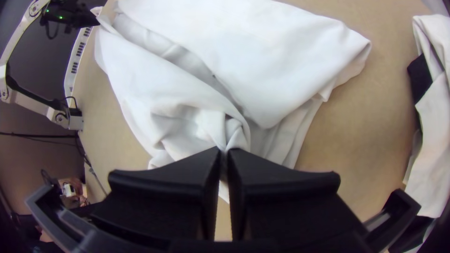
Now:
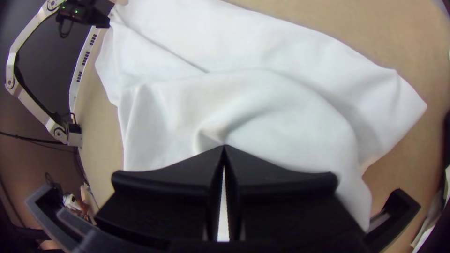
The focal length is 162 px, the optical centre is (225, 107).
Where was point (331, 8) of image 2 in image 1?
out of view
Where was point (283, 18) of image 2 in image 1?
out of view
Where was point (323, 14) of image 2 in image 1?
out of view
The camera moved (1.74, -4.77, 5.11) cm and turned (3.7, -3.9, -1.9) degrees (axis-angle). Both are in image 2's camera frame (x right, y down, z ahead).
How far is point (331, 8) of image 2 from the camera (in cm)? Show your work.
Match in image 1: out of view, so can't triangulate
Estimated depth ≈ 11.1 cm
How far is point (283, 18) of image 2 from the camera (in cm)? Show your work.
Match in image 1: out of view, so can't triangulate
Estimated depth ≈ 13.3 cm
